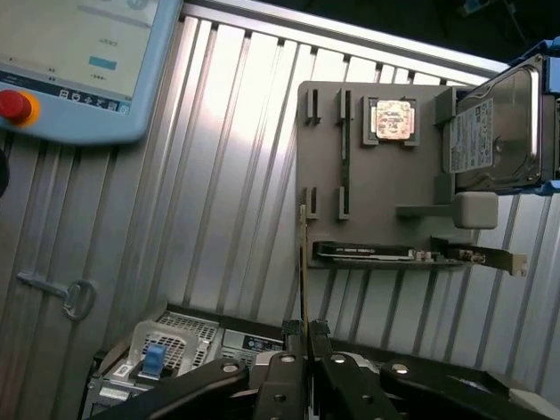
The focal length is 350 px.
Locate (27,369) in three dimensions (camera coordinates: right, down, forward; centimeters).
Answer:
(-28.9, 18.2, 39.4)

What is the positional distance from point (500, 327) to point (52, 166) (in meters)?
0.563

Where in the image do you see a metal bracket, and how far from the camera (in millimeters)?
(507, 261), 296 millimeters

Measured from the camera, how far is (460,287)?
41.6 cm

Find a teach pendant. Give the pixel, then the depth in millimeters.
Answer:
(72,58), 371 millimeters

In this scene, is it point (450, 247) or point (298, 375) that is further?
point (450, 247)

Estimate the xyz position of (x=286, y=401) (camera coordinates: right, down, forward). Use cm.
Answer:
(0.1, 4.5, 8.1)

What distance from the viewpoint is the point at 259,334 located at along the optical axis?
39.2cm

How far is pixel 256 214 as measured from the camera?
0.407m

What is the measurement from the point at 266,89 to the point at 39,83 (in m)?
0.242

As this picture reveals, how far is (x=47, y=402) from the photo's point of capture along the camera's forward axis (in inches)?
15.51

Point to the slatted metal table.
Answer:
(220, 173)

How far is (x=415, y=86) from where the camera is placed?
1.347 ft

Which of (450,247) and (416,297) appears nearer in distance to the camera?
(450,247)

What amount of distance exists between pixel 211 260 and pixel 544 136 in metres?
0.333

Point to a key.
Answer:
(75,297)

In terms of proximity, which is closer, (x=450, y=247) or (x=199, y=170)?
(x=450, y=247)

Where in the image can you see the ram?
(304,263)

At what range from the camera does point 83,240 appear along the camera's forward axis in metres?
0.399

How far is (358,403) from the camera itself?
0.079 metres

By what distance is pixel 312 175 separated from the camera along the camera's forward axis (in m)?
0.403

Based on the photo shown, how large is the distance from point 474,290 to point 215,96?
0.386m
